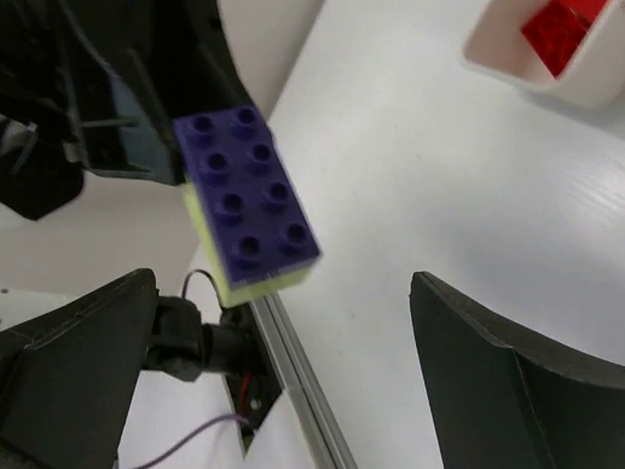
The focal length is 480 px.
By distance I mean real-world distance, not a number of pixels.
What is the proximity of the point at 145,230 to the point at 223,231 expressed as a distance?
0.712 metres

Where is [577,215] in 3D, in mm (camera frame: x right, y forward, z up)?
(173, 312, 12)

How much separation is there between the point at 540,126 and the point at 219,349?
1.416ft

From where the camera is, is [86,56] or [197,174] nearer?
[197,174]

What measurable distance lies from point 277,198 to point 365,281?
326 mm

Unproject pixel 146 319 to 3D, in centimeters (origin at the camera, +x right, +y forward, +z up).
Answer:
(-5.0, 14.3, -2.6)

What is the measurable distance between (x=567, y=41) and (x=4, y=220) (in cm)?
41.6

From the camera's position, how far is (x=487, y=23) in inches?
13.46

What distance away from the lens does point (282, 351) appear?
562 mm

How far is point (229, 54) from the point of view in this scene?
0.707 feet

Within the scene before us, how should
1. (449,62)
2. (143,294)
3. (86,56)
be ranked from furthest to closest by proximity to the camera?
(449,62) > (86,56) > (143,294)

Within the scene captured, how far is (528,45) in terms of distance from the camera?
361mm

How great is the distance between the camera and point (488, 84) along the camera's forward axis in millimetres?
397

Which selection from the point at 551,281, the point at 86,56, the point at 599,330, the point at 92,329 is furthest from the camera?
the point at 551,281

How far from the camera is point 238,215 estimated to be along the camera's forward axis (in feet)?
0.496

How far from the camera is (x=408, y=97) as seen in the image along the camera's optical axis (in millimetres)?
481

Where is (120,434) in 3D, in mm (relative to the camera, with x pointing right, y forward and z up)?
(-50, 123, -52)

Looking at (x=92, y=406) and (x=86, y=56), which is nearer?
(x=92, y=406)

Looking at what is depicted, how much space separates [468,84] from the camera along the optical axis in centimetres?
41.6

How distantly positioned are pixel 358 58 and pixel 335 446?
0.435m

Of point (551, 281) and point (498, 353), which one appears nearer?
point (498, 353)

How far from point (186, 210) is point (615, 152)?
663 millimetres

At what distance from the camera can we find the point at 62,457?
93mm
